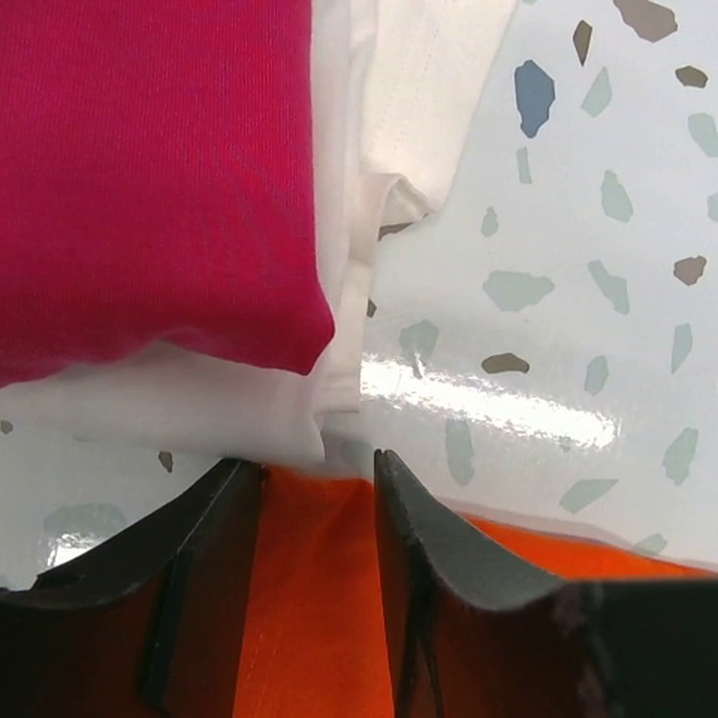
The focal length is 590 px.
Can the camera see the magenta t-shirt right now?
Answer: yes
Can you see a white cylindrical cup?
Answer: no
